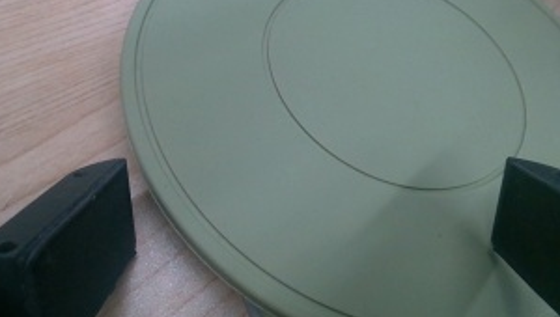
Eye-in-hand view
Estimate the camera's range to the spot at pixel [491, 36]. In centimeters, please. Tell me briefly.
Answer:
The spot at pixel [491, 36] has a depth from the camera of 13.6 cm.
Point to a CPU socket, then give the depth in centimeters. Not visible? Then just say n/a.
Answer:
n/a
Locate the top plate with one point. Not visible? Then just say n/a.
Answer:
[379, 116]
